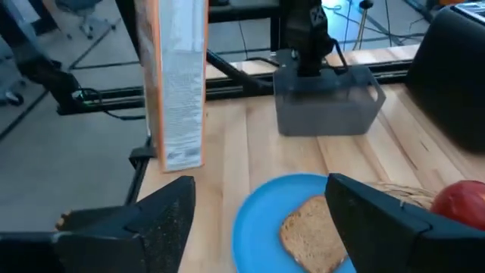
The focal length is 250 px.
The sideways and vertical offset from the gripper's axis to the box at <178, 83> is 9.8 centimeters to the left and 0.6 centimeters up.
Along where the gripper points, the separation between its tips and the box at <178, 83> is 25.4 centimeters.
